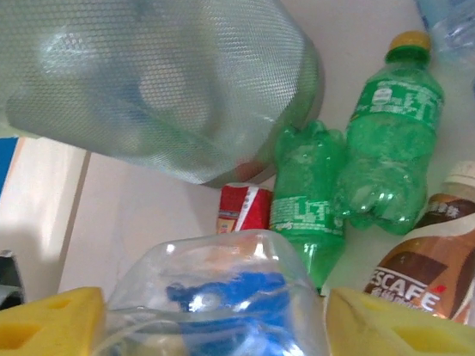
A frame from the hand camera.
finger-to-brown coffee bottle at column 420, row 275 gap:
6 in
